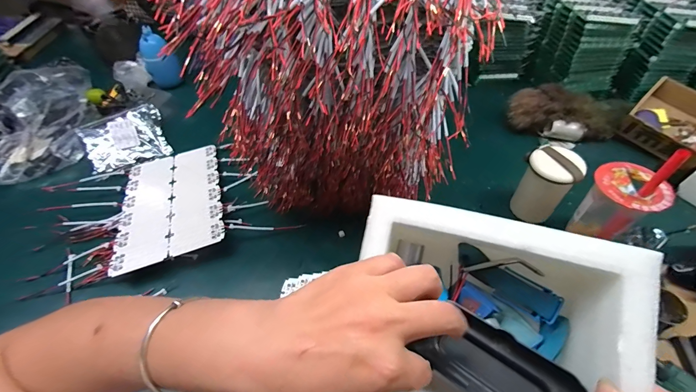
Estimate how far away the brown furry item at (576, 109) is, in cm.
70.4
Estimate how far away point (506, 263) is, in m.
0.278
